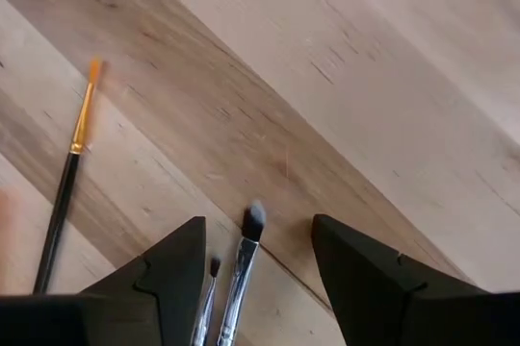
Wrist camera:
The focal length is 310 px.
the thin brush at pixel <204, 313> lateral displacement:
21 millimetres left
